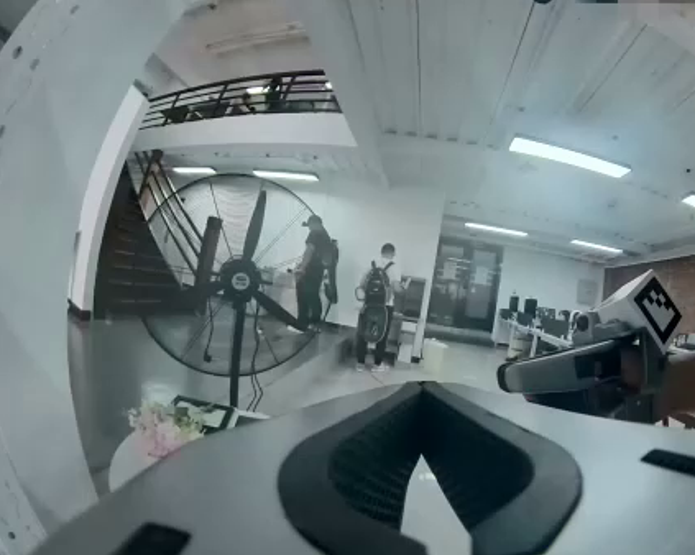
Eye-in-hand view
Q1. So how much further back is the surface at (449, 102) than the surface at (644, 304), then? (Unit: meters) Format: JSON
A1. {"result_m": 1.692}

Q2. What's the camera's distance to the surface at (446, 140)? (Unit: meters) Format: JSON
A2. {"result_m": 2.376}

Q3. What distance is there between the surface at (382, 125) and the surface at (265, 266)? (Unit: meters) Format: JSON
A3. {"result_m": 2.323}

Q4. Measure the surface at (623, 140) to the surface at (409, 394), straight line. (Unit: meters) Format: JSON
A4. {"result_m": 2.990}

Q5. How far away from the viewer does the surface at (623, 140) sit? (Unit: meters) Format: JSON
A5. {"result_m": 1.167}

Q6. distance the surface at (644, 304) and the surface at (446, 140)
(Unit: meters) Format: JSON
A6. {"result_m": 2.871}

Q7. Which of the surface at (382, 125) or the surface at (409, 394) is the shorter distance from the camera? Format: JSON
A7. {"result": "surface at (409, 394)"}

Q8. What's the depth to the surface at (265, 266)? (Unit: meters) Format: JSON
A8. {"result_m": 1.009}

